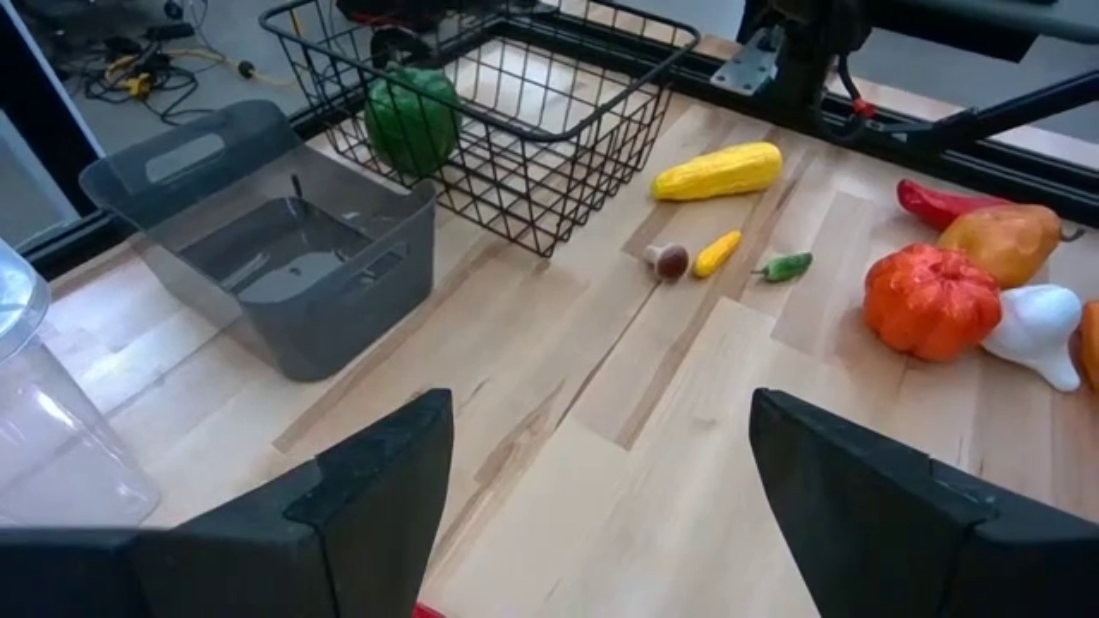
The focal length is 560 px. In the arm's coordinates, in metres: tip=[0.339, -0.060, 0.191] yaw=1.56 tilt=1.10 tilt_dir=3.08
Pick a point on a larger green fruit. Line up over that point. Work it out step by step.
Larger green fruit: at (409, 121)
Spot straight below the gripper: below the image
Gap right in the image ≈ -0.113 m
Gap up in the image ≈ 0.352 m
Image right, in the arm's axes = (cos(yaw), sin(yaw)) = (cos(1.56), sin(1.56)) = (0.011, 1.000)
Image up, in the arm's axes = (-sin(yaw), cos(yaw)) = (-1.000, 0.011)
Move = gap right * image right + gap up * image up = -0.113 * (0.011, 1.000) + 0.352 * (-1.000, 0.011) = (-0.353, -0.109) m
Target = tip + move = (0.339, -0.060) + (-0.353, -0.109) = (-0.014, -0.169) m
Distance to move = sqrt((-0.353)^2 + (-0.109)^2) = 0.369 m
Already lined up (within 0.02 m)? 0.369 >= 0.02, so no
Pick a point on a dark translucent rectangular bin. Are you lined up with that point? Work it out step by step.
Dark translucent rectangular bin: at (280, 241)
Spot straight below the gripper: below the image
Gap right in the image ≈ -0.203 m
Gap up in the image ≈ 0.273 m
Image right, in the arm's axes = (cos(yaw), sin(yaw)) = (cos(1.56), sin(1.56)) = (0.011, 1.000)
Image up, in the arm's axes = (-sin(yaw), cos(yaw)) = (-1.000, 0.011)
Move = gap right * image right + gap up * image up = -0.203 * (0.011, 1.000) + 0.273 * (-1.000, 0.011) = (-0.275, -0.200) m
Target = tip + move = (0.339, -0.060) + (-0.275, -0.200) = (0.064, -0.260) m
Distance to move = sqrt((-0.275)^2 + (-0.200)^2) = 0.340 m
Lined up (within 0.02 m)? 0.340 >= 0.02, so no
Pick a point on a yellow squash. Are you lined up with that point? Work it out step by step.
Yellow squash: at (742, 169)
Spot straight below the gripper: below the image
Gap right in the image ≈ 0.170 m
Gap up in the image ≈ 0.362 m
Image right, in the arm's axes = (cos(yaw), sin(yaw)) = (cos(1.56), sin(1.56)) = (0.011, 1.000)
Image up, in the arm's axes = (-sin(yaw), cos(yaw)) = (-1.000, 0.011)
Move = gap right * image right + gap up * image up = 0.170 * (0.011, 1.000) + 0.362 * (-1.000, 0.011) = (-0.360, 0.174) m
Target = tip + move = (0.339, -0.060) + (-0.360, 0.174) = (-0.021, 0.114) m
Distance to move = sqrt((-0.360)^2 + 0.174^2) = 0.400 m
Lined up (within 0.02 m)? 0.400 >= 0.02, so no
